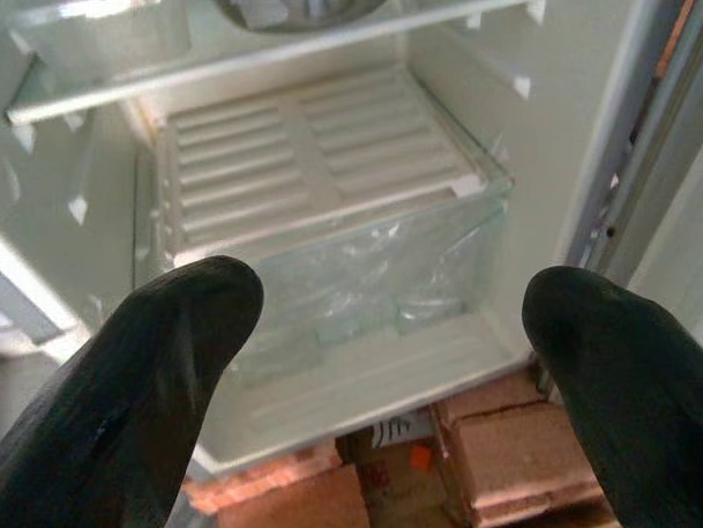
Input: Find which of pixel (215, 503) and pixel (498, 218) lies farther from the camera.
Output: Depth comparison of pixel (215, 503) and pixel (498, 218): the farther is pixel (215, 503).
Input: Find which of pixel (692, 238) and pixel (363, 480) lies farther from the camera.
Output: Depth comparison of pixel (692, 238) and pixel (363, 480): the farther is pixel (363, 480).
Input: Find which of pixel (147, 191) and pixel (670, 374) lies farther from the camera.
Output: Depth comparison of pixel (147, 191) and pixel (670, 374): the farther is pixel (147, 191).
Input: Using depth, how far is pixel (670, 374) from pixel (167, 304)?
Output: The direct distance between pixel (670, 374) and pixel (167, 304) works out to 7.2cm.
